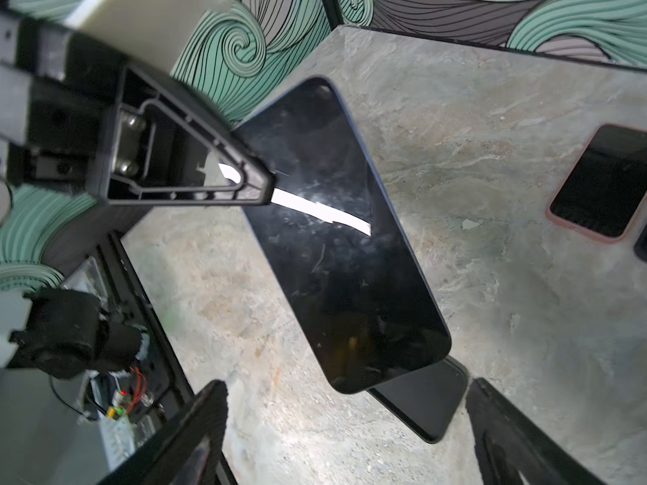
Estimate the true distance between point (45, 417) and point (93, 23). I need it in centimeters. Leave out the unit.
59.0
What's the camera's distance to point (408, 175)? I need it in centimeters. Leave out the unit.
41.2
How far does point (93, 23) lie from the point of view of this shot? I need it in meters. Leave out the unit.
0.127
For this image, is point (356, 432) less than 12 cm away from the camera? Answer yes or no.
no
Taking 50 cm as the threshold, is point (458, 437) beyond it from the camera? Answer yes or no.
no
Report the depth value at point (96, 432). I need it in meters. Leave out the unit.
0.419
